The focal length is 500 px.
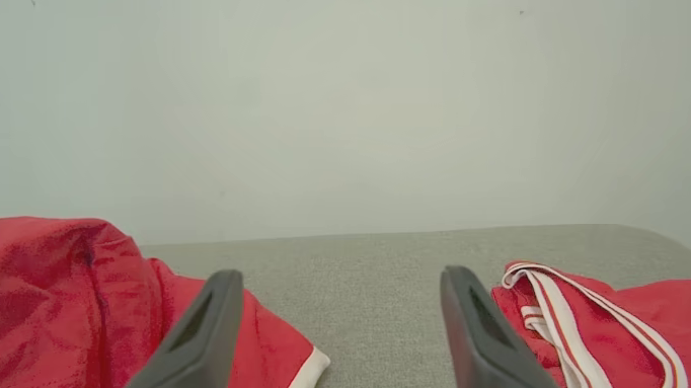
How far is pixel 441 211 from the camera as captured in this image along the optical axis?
67.4cm

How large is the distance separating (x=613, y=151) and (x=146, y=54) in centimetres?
59.8

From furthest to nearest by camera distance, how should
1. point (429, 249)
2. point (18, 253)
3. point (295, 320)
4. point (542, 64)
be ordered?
point (542, 64)
point (429, 249)
point (295, 320)
point (18, 253)

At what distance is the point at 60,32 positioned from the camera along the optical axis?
0.616m

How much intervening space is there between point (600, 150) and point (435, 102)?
227mm

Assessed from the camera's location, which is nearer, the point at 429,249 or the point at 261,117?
the point at 429,249

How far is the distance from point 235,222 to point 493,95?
0.376 meters

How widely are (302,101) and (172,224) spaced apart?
0.813ft

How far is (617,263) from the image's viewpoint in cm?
42.8

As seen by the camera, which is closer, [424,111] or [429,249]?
[429,249]

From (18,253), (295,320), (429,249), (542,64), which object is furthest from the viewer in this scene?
(542,64)

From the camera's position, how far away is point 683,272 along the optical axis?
16.48 inches

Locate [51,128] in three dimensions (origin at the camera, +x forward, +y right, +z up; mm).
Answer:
(650, -376, 83)

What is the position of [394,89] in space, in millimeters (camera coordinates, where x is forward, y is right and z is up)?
(629, 61, 127)

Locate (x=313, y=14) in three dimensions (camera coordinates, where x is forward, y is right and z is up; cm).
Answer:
(60.6, -3.6, 20.6)

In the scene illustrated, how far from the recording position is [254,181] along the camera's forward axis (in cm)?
66.7

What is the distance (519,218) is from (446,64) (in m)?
0.228

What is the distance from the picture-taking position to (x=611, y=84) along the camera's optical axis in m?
0.618

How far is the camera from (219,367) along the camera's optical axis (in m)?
0.088

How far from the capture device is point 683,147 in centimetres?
63.7

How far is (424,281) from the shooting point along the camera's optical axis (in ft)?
1.277

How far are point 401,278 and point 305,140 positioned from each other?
302mm

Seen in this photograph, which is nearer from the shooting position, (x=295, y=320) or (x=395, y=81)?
(x=295, y=320)
